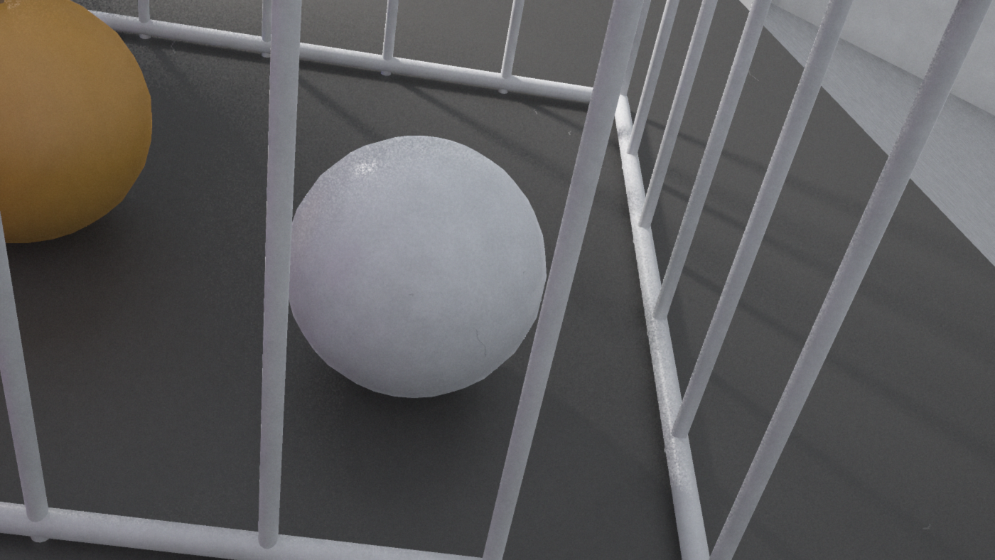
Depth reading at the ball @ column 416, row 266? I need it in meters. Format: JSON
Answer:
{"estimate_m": 0.220}
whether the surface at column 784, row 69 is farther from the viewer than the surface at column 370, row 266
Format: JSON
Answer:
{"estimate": true}
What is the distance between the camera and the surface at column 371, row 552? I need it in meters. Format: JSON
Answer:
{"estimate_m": 0.213}
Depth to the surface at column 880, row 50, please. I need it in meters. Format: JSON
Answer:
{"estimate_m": 3.029}
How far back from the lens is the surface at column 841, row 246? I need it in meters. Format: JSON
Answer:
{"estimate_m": 0.352}
